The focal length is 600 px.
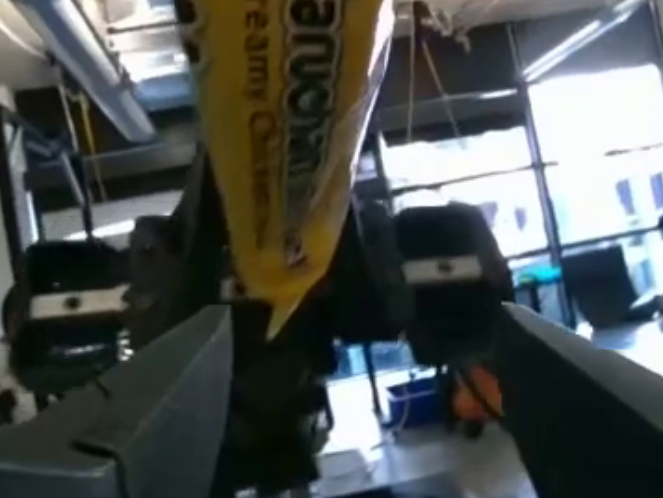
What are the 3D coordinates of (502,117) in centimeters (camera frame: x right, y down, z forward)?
(133.3, -102.7, 474.3)

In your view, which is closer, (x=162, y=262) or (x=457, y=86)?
(x=162, y=262)

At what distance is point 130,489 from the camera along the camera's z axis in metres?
0.06

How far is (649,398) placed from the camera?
7.2 cm

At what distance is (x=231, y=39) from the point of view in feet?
0.36

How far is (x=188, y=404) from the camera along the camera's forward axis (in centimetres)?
7.9

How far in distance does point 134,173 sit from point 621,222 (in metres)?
3.75

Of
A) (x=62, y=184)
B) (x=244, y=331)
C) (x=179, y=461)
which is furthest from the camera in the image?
(x=62, y=184)

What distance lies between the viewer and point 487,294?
239 millimetres

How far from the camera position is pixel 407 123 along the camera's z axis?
4688 millimetres

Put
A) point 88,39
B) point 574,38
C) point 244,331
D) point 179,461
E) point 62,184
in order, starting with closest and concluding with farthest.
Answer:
point 179,461, point 244,331, point 88,39, point 62,184, point 574,38

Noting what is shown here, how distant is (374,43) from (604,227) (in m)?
5.07

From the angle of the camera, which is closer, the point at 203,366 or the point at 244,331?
the point at 203,366

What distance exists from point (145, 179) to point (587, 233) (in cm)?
341.2

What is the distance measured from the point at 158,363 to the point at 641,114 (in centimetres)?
540.4

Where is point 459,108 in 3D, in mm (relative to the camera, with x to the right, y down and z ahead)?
(996, -1097, 4726)

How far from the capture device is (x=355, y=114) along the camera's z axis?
12.8 centimetres

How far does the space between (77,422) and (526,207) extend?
4.90 m

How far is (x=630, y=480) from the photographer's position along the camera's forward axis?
0.229 feet

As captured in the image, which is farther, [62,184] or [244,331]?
[62,184]

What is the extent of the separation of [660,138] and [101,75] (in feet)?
13.63

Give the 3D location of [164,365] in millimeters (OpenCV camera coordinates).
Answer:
(-22, 15, 80)

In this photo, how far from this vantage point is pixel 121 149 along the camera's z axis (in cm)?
447.6
